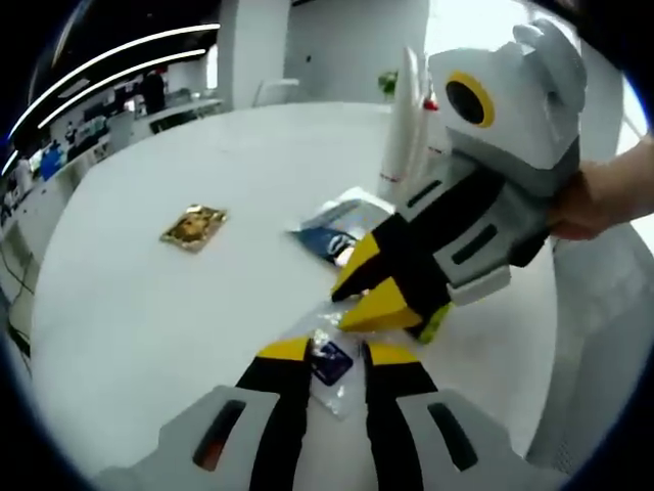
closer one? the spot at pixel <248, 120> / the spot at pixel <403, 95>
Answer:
the spot at pixel <403, 95>
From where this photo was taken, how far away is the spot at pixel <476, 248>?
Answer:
82 millimeters
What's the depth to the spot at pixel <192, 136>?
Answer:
474 millimeters
